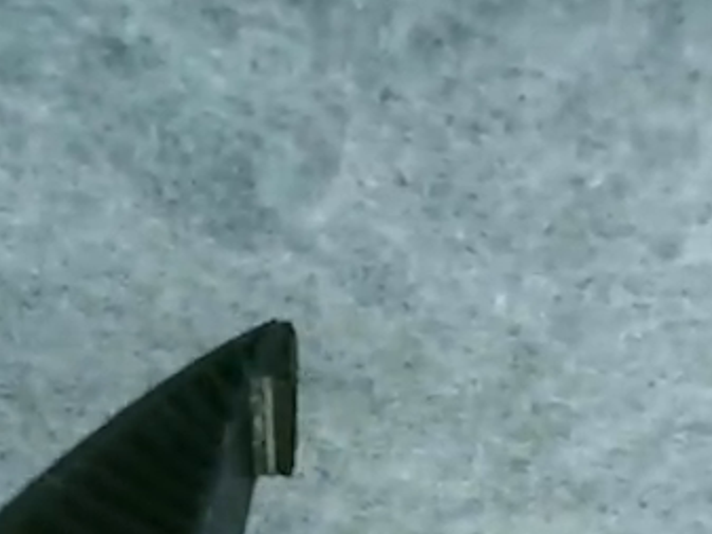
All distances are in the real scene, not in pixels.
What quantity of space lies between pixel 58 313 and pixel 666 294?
0.090 metres

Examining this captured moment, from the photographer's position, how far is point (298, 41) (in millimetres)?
120

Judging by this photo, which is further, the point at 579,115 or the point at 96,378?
the point at 96,378

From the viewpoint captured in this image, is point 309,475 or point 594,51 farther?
point 309,475

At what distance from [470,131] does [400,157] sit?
10 mm

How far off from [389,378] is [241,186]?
3.9 centimetres

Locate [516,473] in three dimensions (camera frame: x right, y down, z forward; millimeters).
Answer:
(26, 33, 159)

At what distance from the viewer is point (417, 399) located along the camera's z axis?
0.496 feet

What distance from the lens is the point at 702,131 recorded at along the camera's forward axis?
12.3cm

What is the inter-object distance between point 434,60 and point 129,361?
0.069 meters

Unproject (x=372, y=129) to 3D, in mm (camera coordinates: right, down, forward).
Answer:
(2, -18, 126)

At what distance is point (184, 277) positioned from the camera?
0.465ft

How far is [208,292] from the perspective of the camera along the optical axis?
0.470 feet

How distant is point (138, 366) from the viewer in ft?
0.502

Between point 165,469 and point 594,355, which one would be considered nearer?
point 165,469

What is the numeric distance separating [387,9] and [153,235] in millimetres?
47

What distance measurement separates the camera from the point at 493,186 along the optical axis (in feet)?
0.418

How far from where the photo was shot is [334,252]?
5.35 inches

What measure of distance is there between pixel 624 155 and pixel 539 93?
15 millimetres

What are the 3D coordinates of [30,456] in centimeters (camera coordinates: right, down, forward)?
(-5.5, 3.2, 16.7)

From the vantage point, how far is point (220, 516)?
0.104 m
